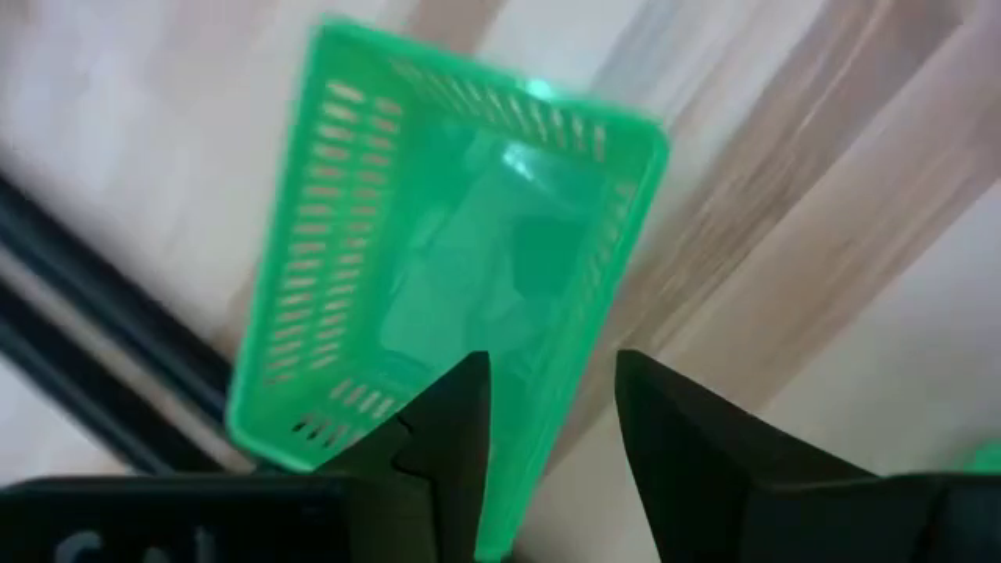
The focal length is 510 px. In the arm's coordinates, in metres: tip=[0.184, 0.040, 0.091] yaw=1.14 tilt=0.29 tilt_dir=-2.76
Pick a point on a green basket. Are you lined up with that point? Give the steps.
Green basket: pixel (471, 180)
Where the gripper would land: (582, 299)
Error right in the image: about -0.047 m
Error up in the image: about 0.048 m
Image right, in the arm's axes = (cos(yaw), sin(yaw)) = (cos(1.14), sin(1.14)) = (0.418, 0.909)
Image up, in the arm's axes = (-sin(yaw), cos(yaw)) = (-0.909, 0.418)
Move = error right * image right + error up * image up = -0.047 * (0.418, 0.909) + 0.048 * (-0.909, 0.418) = (-0.063, -0.023) m
Target = tip + move = (0.184, 0.040) + (-0.063, -0.023) = (0.121, 0.017) m
Length of the move = sqrt((-0.063)^2 + (-0.023)^2) = 0.067 m
Lined up (within 0.02 m)? 0.067 >= 0.02, so no
